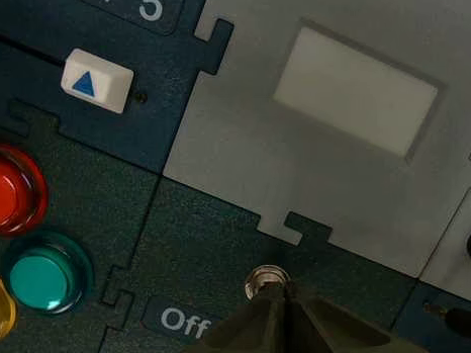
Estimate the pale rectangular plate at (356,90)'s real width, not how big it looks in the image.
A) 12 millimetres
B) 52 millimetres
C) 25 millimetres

C)

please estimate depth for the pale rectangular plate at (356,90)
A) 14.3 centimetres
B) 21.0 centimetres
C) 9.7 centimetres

A)

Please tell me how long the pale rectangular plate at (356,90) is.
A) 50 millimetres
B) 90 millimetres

A)

